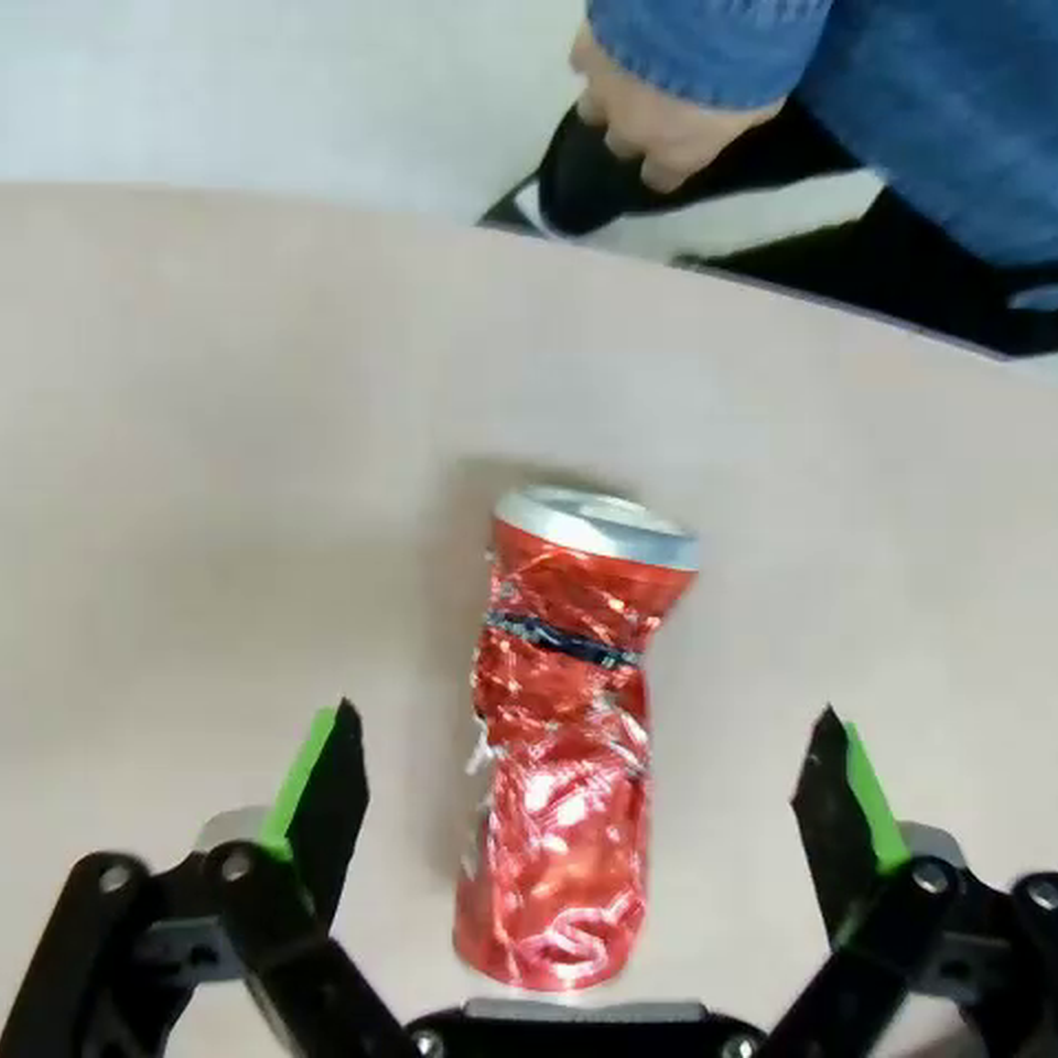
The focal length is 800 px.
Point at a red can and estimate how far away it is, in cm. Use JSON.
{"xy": [594, 567], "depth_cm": 16.3}
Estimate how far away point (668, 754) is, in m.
0.237
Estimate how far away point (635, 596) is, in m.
0.165
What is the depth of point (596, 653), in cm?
17.1
